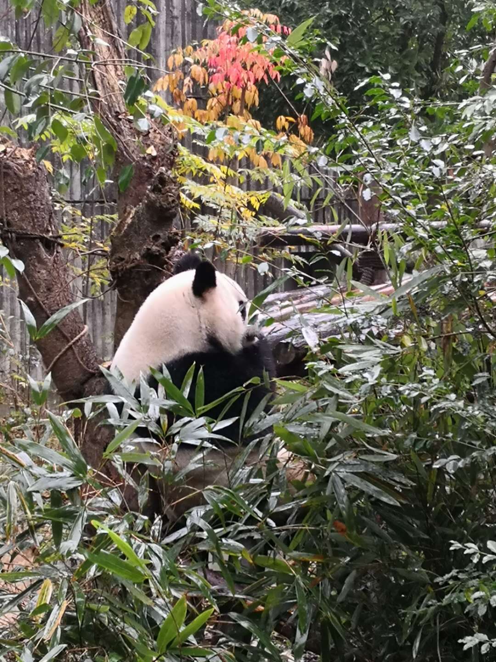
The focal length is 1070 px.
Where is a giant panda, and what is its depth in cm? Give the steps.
Pixel: (205, 344)
Edge pixels: (192, 252), (201, 500)
Apparent span = √((201 − 192)² + (500 − 252)²) = 248 px
Physical span ≈ 95.0 cm
Depth = focal length × physical span ÷ apparent span = 1070 × 95.0 ÷ 248 = 409.9 cm
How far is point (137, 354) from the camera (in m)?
4.028
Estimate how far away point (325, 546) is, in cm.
318.3
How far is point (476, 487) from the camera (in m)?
3.134
